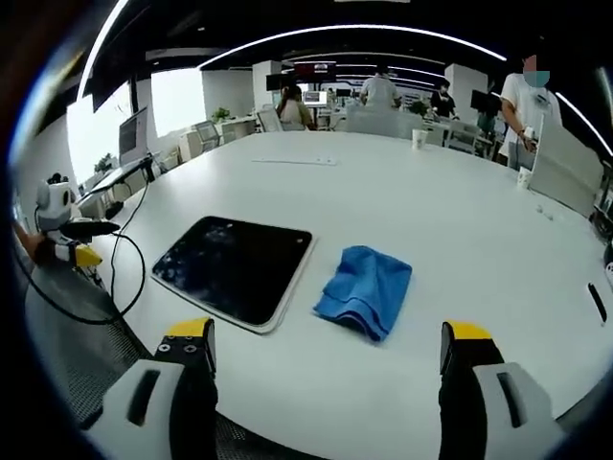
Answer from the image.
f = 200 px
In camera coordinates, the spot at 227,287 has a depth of 21cm.
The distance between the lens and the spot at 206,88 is 346cm.
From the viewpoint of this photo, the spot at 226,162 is 67cm away.
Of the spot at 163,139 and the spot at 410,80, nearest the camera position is the spot at 163,139.
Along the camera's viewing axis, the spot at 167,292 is 21cm out.
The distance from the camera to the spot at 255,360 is 15cm.
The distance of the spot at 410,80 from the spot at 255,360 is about 582cm.
